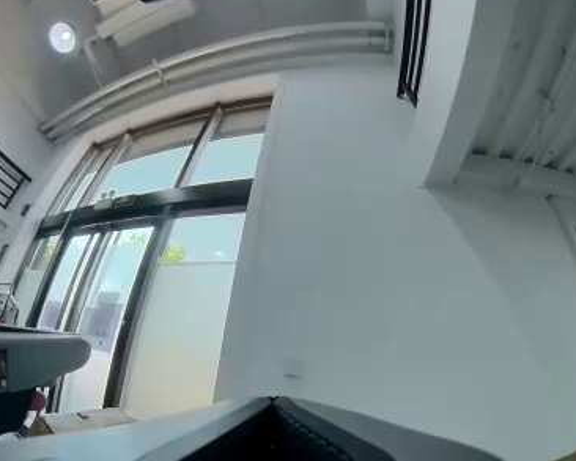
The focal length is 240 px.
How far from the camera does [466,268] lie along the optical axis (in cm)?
112.0

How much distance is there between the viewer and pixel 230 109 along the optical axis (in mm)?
3365

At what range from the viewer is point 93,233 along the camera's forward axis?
2306 millimetres

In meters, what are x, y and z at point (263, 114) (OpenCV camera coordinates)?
(-0.311, -1.585, 3.172)

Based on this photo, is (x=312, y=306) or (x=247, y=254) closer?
(x=312, y=306)

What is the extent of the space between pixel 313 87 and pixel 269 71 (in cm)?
96.2

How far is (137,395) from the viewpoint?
1254 mm

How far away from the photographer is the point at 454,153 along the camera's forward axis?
4.050 ft

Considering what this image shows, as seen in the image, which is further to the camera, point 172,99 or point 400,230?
point 172,99

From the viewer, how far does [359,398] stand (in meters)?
0.857

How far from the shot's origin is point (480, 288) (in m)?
1.045

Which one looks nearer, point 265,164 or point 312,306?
point 312,306

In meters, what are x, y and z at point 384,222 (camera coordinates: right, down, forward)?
(0.559, -0.057, 1.357)

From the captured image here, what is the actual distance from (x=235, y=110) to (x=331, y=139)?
212.8cm

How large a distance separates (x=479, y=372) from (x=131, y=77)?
5.200m

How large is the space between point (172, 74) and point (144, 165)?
1.500 m

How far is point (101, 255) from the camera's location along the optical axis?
2091 mm

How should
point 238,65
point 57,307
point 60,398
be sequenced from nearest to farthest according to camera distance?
point 60,398, point 57,307, point 238,65

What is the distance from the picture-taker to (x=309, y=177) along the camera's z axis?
5.463 ft

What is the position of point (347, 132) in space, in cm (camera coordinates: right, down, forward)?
(47.3, -79.3, 190.5)

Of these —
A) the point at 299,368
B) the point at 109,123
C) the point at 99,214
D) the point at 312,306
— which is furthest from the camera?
the point at 109,123

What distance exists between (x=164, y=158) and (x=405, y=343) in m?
3.381

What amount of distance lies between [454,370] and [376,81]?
2.743 m
